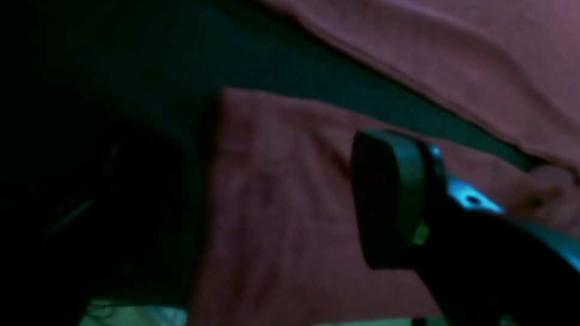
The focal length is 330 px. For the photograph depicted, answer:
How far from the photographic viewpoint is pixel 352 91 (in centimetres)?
18.7

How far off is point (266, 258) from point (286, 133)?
56 mm

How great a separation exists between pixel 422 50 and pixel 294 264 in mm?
169

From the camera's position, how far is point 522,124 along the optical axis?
26.5 cm

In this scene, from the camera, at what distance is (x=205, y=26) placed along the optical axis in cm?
13.7

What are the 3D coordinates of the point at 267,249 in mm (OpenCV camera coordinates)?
(-9, 36, 137)

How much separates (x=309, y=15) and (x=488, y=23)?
0.194 m

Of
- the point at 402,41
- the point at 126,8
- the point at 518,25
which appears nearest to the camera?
the point at 126,8

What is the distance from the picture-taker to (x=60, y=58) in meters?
0.105

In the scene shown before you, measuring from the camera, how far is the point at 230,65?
0.468 feet

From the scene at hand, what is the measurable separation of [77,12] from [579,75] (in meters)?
0.475

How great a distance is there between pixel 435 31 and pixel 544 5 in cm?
22.2

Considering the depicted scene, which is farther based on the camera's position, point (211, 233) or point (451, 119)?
point (451, 119)

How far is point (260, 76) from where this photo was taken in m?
0.151

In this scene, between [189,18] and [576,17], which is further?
[576,17]

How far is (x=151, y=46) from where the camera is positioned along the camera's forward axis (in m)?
0.123

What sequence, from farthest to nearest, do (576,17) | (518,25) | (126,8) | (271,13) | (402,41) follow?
(576,17) → (518,25) → (402,41) → (271,13) → (126,8)

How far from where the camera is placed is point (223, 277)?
0.416 feet

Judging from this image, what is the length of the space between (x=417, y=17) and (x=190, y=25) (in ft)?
0.509

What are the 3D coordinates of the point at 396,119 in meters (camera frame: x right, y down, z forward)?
(0.065, -0.027, 0.209)

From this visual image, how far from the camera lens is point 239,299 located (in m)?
0.129

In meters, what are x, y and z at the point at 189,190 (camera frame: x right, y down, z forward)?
(-0.039, 0.011, 0.125)

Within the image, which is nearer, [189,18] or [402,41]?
[189,18]
